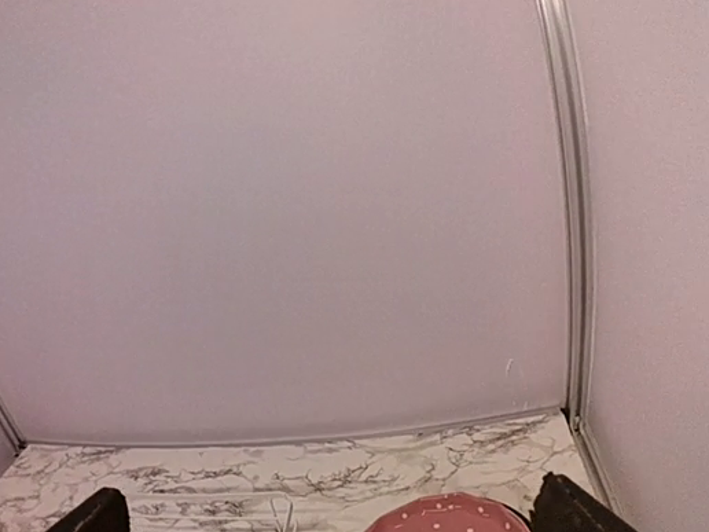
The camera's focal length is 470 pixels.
From where the camera stands, is the surface at (642, 238) or the surface at (367, 41) closer?
A: the surface at (642, 238)
B: the surface at (367, 41)
A

Can you tell me whether the surface at (621, 224) or the surface at (136, 503) is closer to the camera?
A: the surface at (621, 224)
B: the surface at (136, 503)
A

With the surface at (603, 461) as zero, what's the depth of the surface at (428, 385)?
A: 6.0 inches
B: 8.6 inches
A

Quick one: depth of the surface at (37, 230)?
A: 38.2 inches
B: 53.7 inches
C: 27.2 inches
D: 19.4 inches
C

